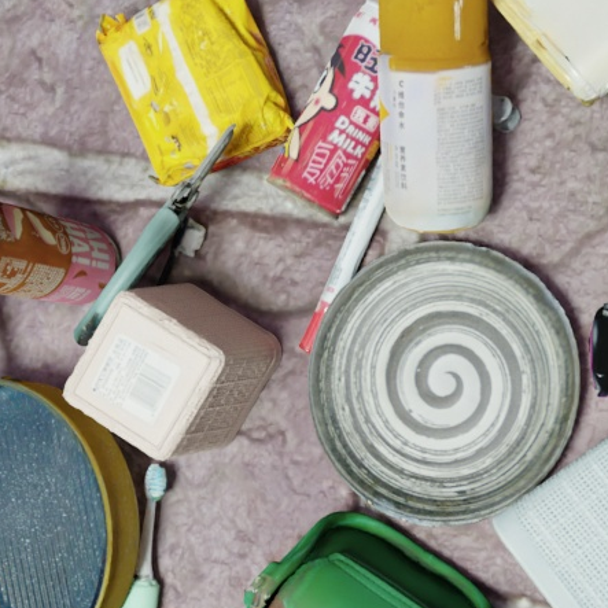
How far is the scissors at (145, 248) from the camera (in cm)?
79.2
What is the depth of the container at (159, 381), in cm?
79.3
